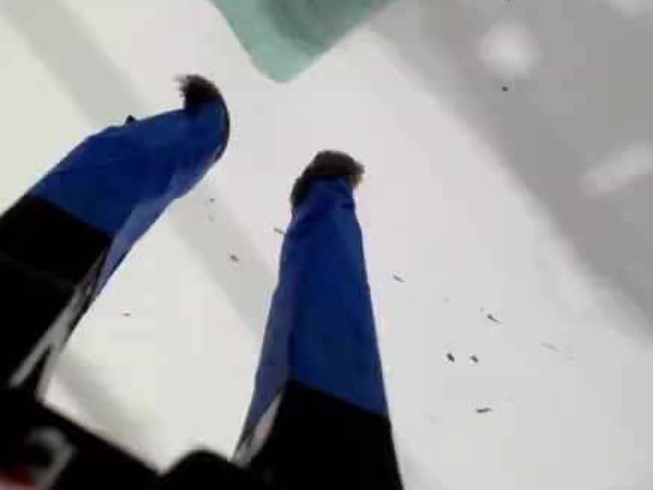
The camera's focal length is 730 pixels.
Please tell me whether the spot at pixel <369, 36> or the spot at pixel <35, 39> is farther from the camera.
spot at pixel <35, 39>
how much further back is the spot at pixel <444, 145> compared to the spot at pixel <604, 3>
Give it in cm. Digits only.
4.1
Which has the larger distance to the camera, the spot at pixel <444, 477> or the spot at pixel <154, 441>?
spot at pixel <154, 441>
How far off is the spot at pixel <444, 41> from whoever took this picture? Give it in cm. Digits only.
20.1
Find the real distance, not the image one, between the spot at pixel <369, 36> and the spot at pixel <154, 441>. Give it in cm. Digits only.
26.5
